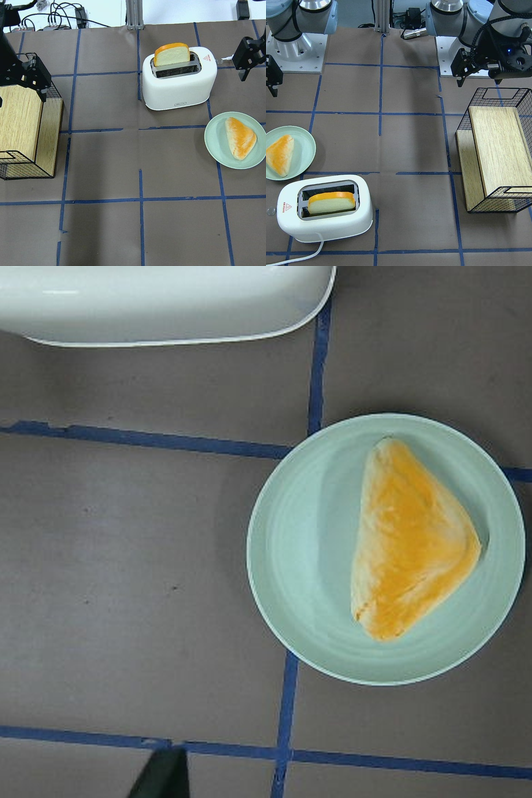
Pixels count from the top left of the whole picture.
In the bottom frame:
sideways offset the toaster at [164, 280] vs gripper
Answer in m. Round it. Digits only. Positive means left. 0.09
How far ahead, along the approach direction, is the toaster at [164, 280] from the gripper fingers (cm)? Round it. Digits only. 14
